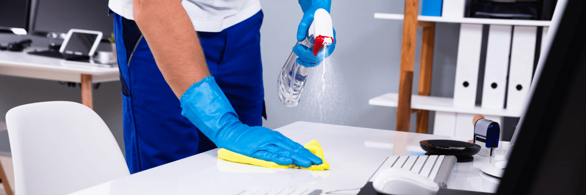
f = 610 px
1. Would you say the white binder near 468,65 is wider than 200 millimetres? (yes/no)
no
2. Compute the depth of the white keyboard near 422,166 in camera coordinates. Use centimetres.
That's 114.3 centimetres.
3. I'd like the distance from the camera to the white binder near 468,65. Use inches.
Maybe 89.6 inches.
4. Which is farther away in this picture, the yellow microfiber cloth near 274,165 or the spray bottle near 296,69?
The spray bottle is further away.
